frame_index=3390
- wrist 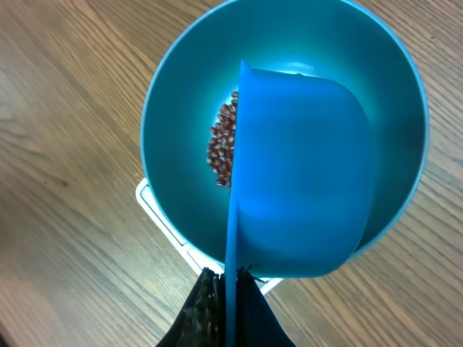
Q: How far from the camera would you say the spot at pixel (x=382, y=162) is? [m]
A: Approximately 0.201 m.
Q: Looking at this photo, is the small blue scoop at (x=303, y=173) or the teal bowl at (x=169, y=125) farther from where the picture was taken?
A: Farther: the teal bowl
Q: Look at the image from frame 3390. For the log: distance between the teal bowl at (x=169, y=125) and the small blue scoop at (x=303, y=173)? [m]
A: Approximately 0.146 m.
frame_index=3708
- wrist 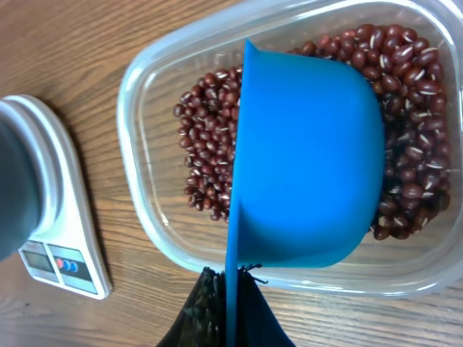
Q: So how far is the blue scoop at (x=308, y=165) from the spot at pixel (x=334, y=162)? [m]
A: Roughly 0.008 m.
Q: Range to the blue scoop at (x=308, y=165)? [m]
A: The camera is 0.096 m from the blue scoop at (x=308, y=165).
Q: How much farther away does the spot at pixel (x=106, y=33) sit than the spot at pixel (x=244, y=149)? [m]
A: Something like 0.162 m.
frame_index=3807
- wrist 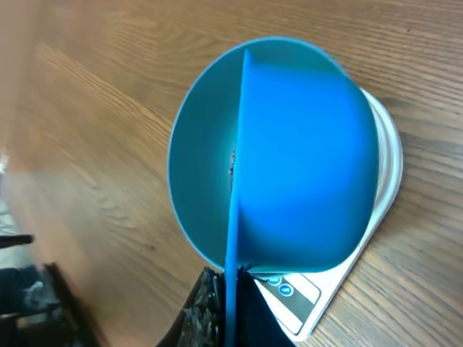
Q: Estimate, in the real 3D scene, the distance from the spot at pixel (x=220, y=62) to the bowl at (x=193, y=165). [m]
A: 0.093 m
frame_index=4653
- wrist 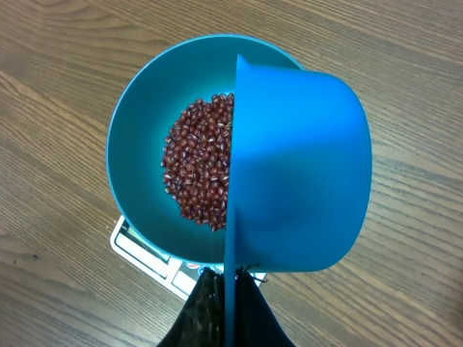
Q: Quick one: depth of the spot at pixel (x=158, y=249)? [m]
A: 0.222 m.
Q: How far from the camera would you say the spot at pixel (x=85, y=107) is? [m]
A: The depth is 0.361 m.
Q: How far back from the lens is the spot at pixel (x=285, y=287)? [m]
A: I'd say 0.302 m.
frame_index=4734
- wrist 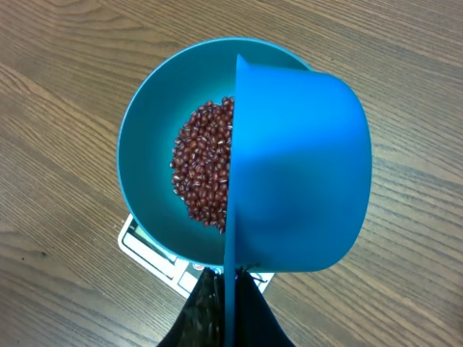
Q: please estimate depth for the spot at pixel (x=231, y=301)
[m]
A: Approximately 0.072 m.
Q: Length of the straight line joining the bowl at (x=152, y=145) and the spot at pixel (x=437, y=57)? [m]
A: Roughly 0.285 m in a straight line.
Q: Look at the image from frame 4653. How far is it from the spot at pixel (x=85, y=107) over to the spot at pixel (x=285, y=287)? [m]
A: 0.296 m
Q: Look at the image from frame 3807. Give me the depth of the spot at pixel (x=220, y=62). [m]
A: Roughly 0.242 m from the viewpoint.
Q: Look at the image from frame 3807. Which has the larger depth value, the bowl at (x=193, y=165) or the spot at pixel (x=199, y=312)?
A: I'd go with the bowl at (x=193, y=165).
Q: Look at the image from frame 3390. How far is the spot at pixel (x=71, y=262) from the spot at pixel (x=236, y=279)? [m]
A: Close to 0.329 m.
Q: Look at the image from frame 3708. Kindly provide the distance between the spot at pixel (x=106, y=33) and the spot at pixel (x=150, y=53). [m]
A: It's about 0.142 m.
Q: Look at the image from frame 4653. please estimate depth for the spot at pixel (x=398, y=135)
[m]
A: Roughly 0.298 m.
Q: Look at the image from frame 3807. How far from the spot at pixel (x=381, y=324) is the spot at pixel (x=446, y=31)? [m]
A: approx 0.236 m
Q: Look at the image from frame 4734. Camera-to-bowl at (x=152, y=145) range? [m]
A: 0.275 m from the camera.
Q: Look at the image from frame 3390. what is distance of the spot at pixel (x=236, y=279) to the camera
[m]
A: The camera is 0.082 m from the spot at pixel (x=236, y=279).
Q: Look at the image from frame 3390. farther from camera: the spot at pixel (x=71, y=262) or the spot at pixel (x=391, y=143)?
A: The farther one is the spot at pixel (x=71, y=262).
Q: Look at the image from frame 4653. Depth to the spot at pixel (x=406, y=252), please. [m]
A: About 0.286 m.
